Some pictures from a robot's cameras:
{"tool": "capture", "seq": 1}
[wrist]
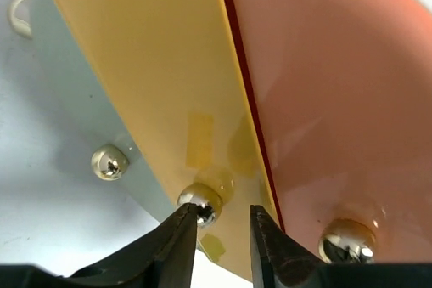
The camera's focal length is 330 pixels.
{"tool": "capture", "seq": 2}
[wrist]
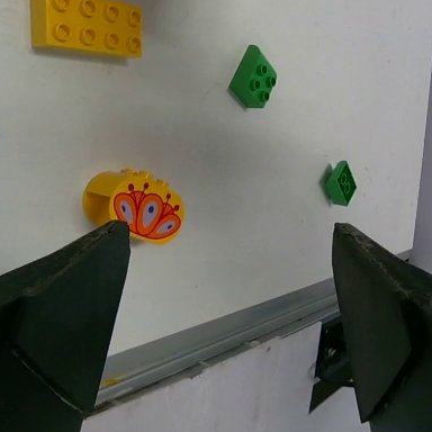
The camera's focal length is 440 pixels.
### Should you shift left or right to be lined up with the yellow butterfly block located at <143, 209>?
Going by the photo, left.

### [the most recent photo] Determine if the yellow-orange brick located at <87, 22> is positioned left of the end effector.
yes

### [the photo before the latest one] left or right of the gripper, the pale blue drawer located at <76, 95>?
Left!

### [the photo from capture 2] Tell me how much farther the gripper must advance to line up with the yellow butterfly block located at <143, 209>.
Approx. 8.7 centimetres.

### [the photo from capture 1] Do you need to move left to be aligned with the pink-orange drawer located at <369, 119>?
no

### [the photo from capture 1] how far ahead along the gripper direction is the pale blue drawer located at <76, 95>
Roughly 6.7 centimetres ahead of the tips.

